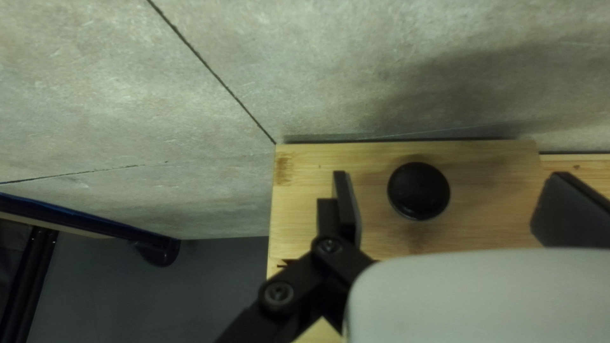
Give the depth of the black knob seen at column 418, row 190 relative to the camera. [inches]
7.5 inches
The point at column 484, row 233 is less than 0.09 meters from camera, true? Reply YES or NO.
NO
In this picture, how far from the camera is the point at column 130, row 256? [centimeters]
64.8 centimeters
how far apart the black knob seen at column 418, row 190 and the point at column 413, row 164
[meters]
0.017 meters
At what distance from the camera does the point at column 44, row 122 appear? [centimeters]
21.1 centimeters
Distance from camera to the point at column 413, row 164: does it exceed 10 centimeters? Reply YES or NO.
YES
